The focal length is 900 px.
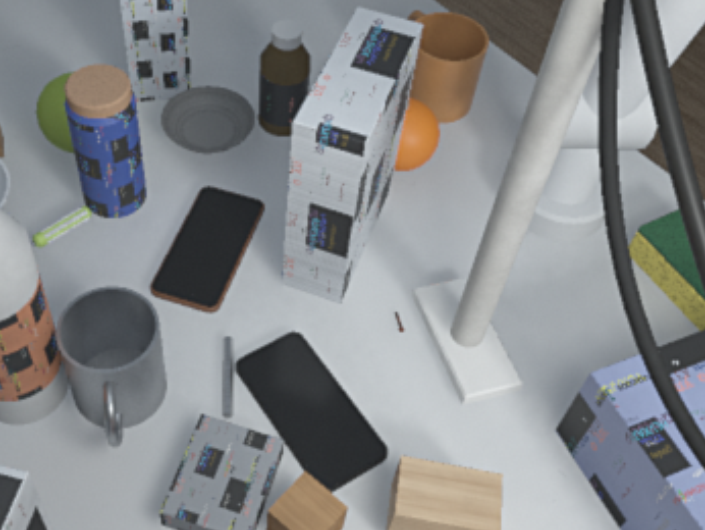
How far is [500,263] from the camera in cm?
70.5

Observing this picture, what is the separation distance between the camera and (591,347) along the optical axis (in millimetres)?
833

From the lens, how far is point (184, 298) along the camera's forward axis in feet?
2.65

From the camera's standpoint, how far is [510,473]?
2.454 feet

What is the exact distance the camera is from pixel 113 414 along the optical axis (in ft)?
2.16

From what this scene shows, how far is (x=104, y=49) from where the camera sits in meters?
1.01

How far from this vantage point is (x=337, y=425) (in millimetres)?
748
